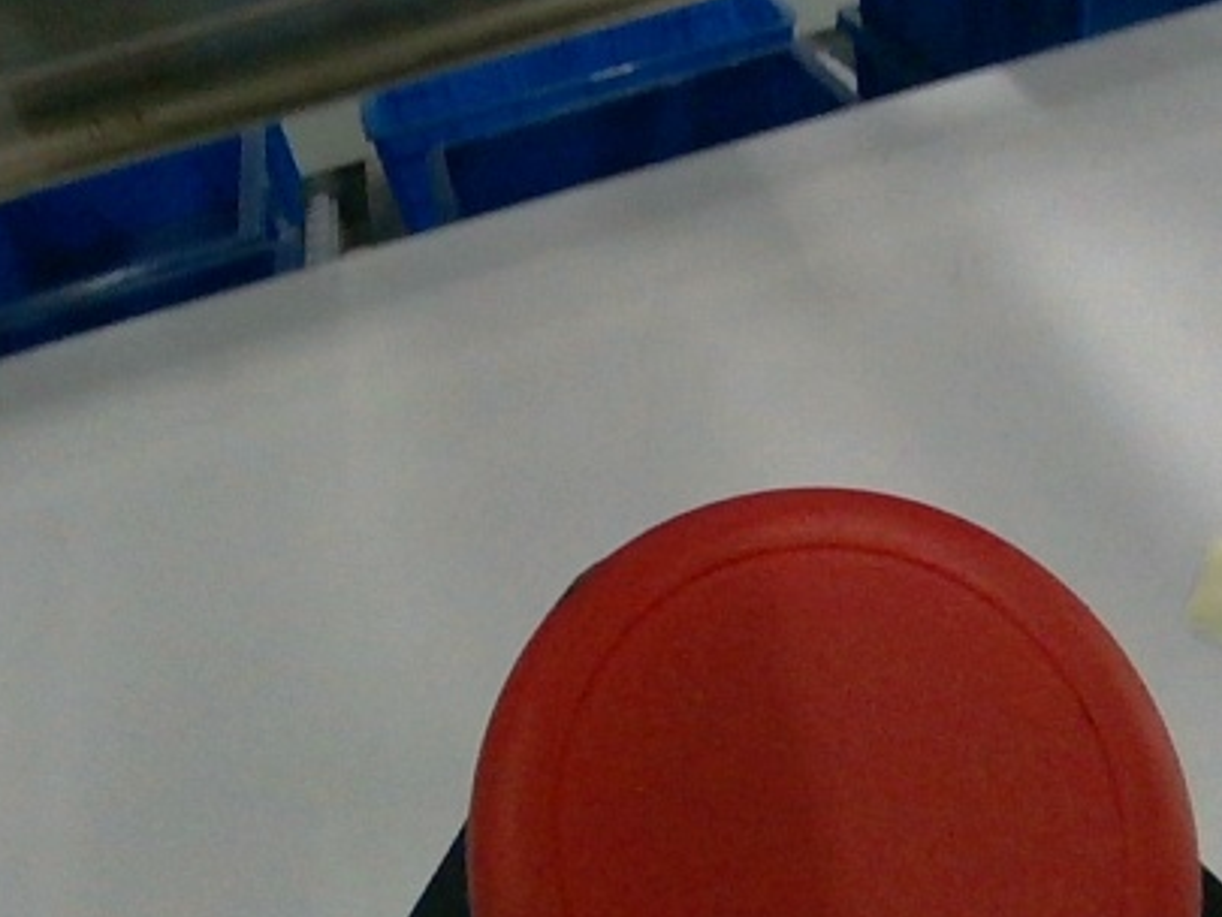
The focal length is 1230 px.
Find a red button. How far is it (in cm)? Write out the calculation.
Pixel: (840, 831)
Edge pixels: (475, 802), (1187, 802)
Size in the image = 1187 − 475 = 712 px
Real size ≈ 3.8 cm
Depth = focal length × real size / size in the image = 1230 × 3.8 / 712 = 6.6 cm
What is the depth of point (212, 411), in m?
0.392
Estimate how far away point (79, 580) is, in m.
0.352
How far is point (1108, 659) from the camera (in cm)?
6.9
